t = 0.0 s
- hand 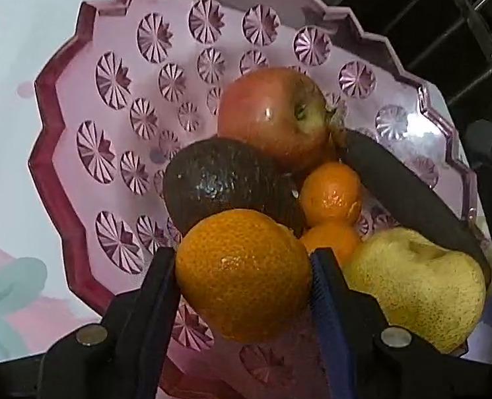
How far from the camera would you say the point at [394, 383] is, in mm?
68
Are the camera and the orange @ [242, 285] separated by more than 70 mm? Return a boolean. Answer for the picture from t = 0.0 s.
True
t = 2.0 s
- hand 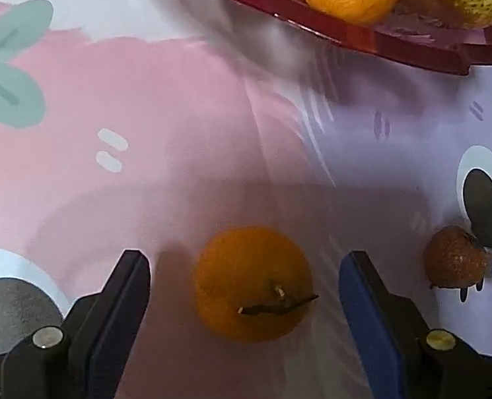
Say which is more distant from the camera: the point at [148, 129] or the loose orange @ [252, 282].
point at [148, 129]
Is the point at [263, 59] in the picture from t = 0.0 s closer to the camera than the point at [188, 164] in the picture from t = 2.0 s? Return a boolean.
False
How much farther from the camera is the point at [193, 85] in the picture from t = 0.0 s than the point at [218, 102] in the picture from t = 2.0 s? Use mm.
79
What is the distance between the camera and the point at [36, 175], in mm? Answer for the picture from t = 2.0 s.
132
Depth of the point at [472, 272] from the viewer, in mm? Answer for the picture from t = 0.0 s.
159
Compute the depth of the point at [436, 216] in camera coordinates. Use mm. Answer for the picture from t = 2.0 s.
196
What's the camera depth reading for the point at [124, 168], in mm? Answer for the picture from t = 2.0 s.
145
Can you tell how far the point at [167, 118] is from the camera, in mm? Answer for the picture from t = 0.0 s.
229
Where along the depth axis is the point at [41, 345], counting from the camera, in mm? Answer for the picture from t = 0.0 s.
165
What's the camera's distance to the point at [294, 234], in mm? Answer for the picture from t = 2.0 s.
164
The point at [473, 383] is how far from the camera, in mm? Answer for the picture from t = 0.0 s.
66
